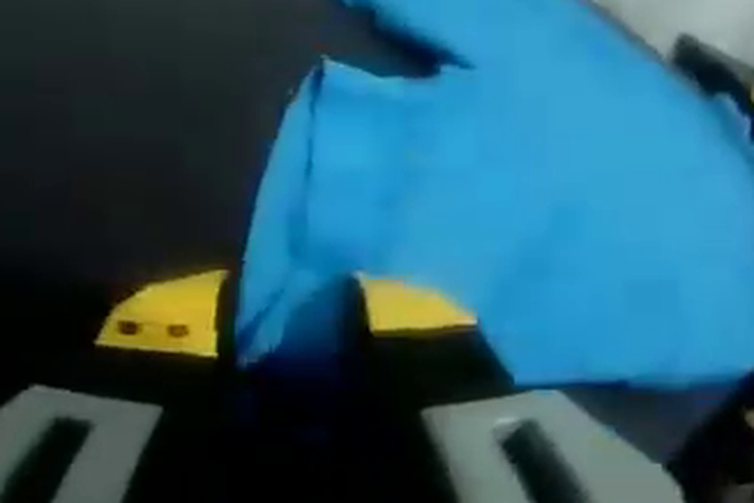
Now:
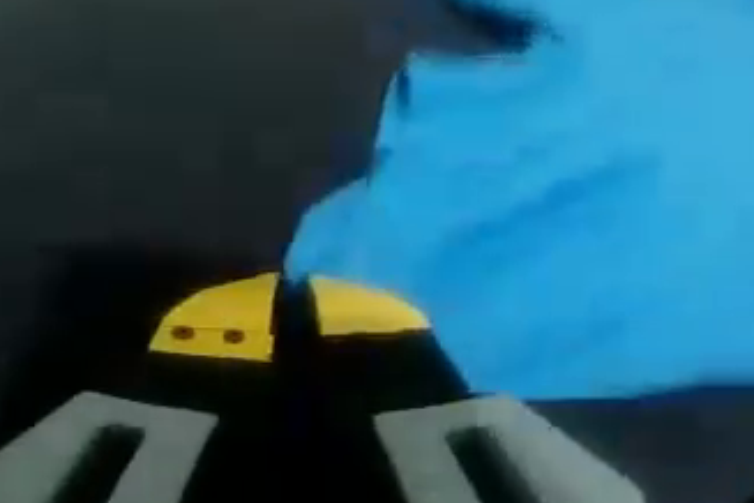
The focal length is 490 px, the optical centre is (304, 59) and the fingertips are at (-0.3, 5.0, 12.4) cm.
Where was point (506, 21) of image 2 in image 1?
[425, 49]
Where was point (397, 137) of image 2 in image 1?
[312, 140]
